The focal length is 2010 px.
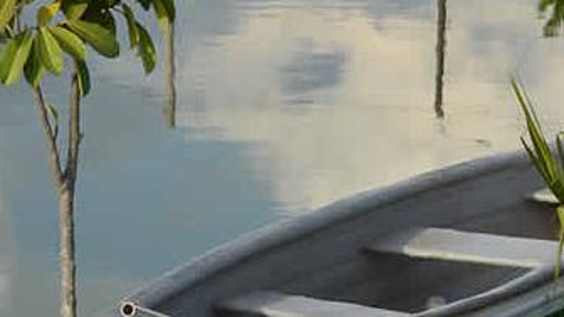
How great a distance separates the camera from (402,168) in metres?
17.0

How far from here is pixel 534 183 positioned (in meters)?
13.9

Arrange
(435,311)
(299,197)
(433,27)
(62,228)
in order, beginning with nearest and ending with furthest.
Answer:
(62,228), (435,311), (299,197), (433,27)

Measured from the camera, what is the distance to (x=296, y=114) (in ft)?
62.3

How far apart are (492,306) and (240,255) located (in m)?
1.45

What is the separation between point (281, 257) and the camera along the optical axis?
11.6 m

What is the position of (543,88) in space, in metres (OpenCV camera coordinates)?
(2.67, -0.72, 20.56)

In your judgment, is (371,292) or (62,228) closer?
(62,228)

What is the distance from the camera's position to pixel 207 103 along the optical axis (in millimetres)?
19623

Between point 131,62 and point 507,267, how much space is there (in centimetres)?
1030

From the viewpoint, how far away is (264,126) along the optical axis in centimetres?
1850

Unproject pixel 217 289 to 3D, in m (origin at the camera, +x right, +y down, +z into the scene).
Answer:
(-0.35, 0.71, 10.95)

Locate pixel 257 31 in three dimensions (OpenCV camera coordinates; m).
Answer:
(-0.29, -1.51, 23.88)

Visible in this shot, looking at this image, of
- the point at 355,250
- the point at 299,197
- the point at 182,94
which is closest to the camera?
the point at 355,250

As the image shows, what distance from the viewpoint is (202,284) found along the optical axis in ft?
35.5

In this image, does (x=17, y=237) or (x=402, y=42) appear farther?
(x=402, y=42)

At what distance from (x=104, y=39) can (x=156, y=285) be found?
2.82 m

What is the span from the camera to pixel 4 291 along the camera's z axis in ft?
42.2

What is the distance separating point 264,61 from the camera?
2178 centimetres

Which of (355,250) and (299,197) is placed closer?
(355,250)

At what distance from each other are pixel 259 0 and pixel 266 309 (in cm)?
1570

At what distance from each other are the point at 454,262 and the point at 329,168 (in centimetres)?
399

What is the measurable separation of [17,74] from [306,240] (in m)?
4.47
